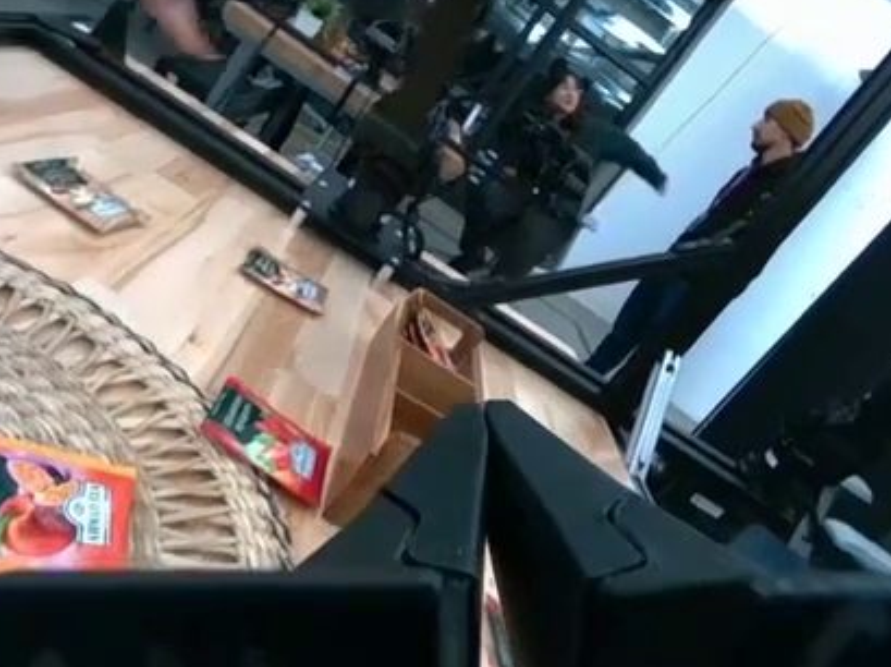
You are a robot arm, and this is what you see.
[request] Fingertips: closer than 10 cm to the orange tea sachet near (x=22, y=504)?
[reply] Nope.
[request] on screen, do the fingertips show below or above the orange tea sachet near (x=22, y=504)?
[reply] Above.
